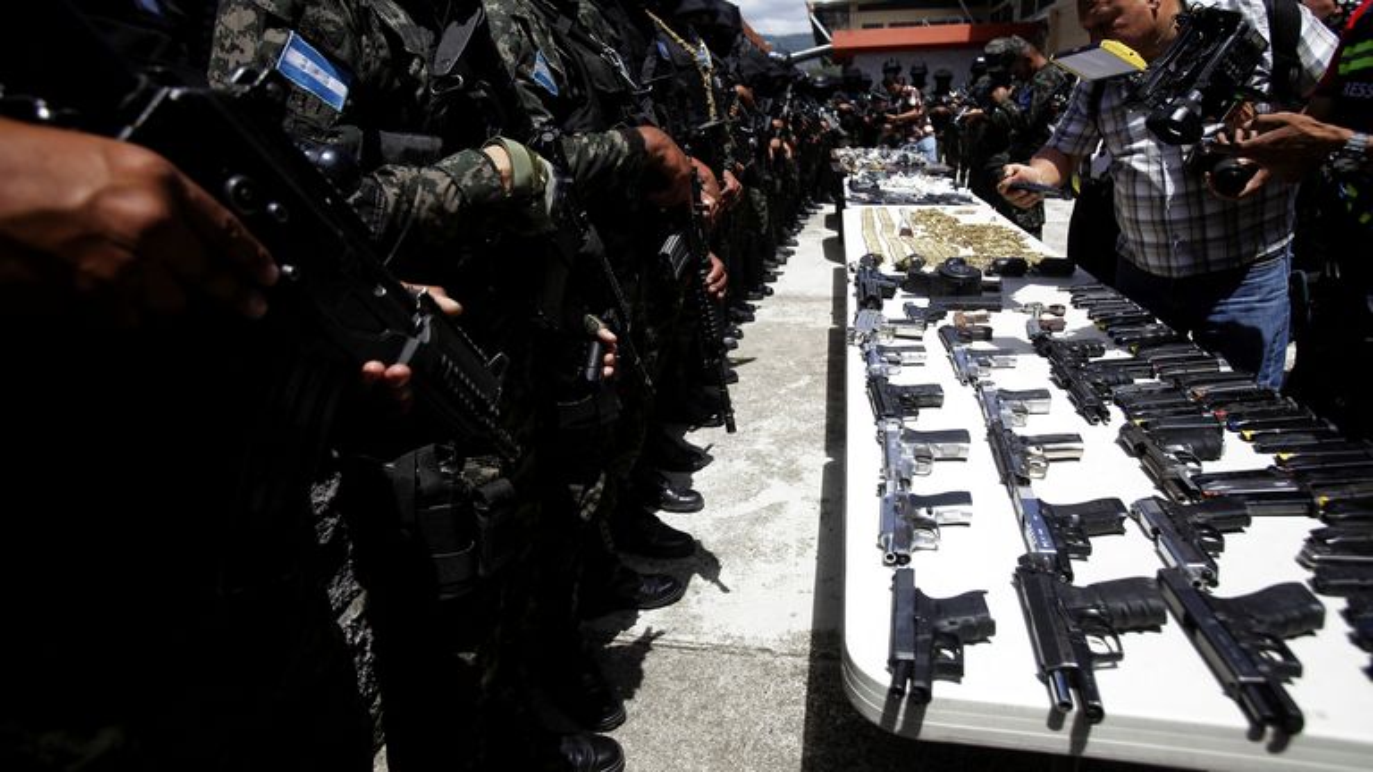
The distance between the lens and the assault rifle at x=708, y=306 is two hundred thirty-nine centimetres.
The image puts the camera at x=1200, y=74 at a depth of one hundred sixty-two centimetres.
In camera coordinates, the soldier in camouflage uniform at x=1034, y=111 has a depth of four hundred twenty-three centimetres.
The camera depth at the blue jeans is one hundred eighty-eight centimetres.
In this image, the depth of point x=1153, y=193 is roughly one hundred eighty-seven centimetres.
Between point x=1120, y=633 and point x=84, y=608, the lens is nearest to point x=84, y=608.
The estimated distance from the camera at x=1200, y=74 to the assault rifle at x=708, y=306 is one hundred twenty-two centimetres.
